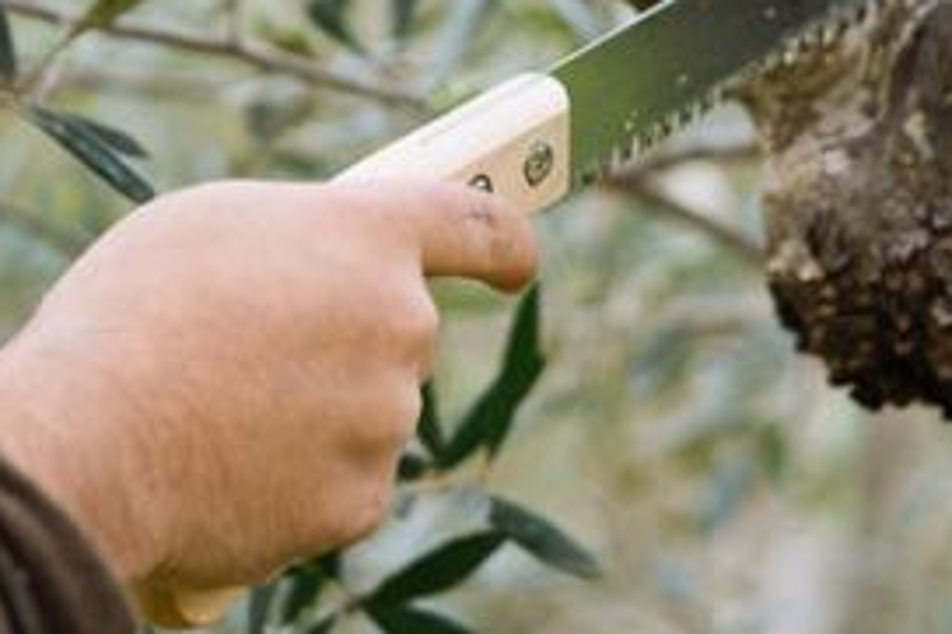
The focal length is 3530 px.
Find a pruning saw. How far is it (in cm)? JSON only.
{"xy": [705, 50], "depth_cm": 93.6}
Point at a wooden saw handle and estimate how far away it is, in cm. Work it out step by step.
Position in the image: (453, 152)
Endpoints: (159, 621), (537, 75)
Size in pixels = sqrt((537 - 159)^2 + (621 - 75)^2) = 664 px
Physical size ≈ 16.0 cm
Distance from the camera = focal length * physical size / size in pixels = 3530 * 16.0 / 664 = 85.1 cm
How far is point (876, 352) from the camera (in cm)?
96.7
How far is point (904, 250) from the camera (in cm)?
94.5
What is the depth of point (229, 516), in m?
0.737
